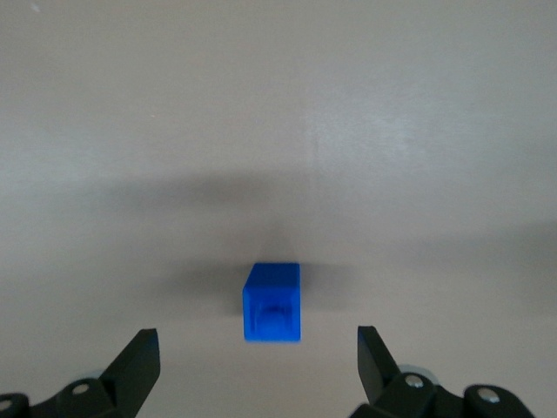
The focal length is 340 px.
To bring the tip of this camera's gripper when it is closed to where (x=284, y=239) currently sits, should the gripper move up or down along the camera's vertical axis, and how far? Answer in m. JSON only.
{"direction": "up", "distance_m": 0.025}

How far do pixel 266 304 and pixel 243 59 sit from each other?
0.21 meters

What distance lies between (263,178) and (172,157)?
8.8 centimetres

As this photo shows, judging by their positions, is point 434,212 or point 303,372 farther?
point 303,372

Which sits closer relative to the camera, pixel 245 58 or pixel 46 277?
pixel 245 58

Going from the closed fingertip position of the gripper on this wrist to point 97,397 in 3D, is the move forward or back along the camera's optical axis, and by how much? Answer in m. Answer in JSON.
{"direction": "back", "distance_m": 0.061}

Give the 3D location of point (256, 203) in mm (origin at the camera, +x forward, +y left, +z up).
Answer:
(320, 25, 6)

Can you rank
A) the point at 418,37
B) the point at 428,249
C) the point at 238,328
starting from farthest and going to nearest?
the point at 238,328
the point at 428,249
the point at 418,37

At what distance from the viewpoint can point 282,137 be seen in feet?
1.01

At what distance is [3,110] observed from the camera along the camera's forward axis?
12.51 inches

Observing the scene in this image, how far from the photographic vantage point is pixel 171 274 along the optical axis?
0.33m

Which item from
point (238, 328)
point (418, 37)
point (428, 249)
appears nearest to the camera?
point (418, 37)

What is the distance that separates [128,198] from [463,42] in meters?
0.34

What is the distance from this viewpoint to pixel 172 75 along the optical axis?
30.6 centimetres

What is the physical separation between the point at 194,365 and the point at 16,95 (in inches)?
12.46

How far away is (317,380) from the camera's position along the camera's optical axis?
1.126ft

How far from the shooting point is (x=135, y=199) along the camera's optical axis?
32.5 centimetres

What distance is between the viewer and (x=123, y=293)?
339 millimetres

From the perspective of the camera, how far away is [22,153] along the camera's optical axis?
0.32 metres

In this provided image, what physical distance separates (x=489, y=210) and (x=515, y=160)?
0.05 metres

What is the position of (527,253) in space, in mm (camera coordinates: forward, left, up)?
(315, -233, -42)

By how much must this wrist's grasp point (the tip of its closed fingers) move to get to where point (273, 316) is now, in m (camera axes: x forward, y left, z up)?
(0.109, -0.003, -0.031)

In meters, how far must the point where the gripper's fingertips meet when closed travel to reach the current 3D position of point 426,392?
0.08

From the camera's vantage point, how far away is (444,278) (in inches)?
12.66

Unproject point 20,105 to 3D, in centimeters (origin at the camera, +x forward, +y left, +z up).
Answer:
(31.6, 24.9, 9.9)

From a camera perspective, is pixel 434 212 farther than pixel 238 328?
No
